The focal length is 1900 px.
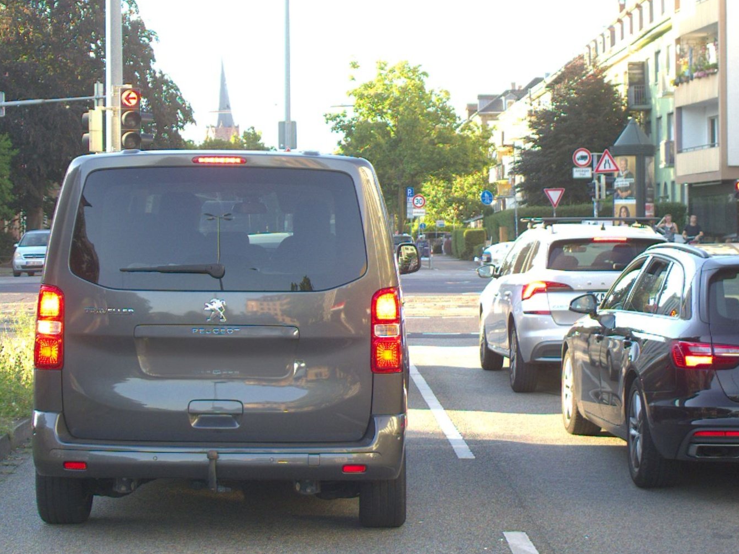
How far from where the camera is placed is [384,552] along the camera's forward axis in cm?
902

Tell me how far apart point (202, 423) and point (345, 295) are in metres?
0.91

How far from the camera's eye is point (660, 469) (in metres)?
10.9

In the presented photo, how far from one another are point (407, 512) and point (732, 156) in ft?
210

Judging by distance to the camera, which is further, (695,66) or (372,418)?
(695,66)

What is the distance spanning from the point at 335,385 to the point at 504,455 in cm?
405

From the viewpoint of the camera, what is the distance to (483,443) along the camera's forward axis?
1342 centimetres

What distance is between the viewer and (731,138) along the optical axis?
251 ft

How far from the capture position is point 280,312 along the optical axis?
888 cm

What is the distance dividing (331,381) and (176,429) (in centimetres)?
76

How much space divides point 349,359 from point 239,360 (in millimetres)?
521

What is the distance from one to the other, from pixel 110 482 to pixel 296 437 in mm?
899

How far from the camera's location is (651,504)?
1071 centimetres

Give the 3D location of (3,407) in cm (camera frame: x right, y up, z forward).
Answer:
(-267, -94, 1374)

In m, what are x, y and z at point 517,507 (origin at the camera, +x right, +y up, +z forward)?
(0.82, -1.26, 10.49)

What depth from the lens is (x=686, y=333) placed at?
10731 mm

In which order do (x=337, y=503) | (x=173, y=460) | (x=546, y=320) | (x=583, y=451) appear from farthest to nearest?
(x=546, y=320)
(x=583, y=451)
(x=337, y=503)
(x=173, y=460)

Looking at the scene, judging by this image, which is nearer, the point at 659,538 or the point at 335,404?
the point at 335,404

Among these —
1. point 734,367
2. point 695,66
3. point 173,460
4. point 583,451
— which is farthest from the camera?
point 695,66

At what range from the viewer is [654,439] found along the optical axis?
429 inches

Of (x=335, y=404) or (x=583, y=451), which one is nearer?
(x=335, y=404)

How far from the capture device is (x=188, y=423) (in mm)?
8903

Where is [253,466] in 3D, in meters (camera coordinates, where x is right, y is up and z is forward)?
(-0.54, -0.88, 8.84)
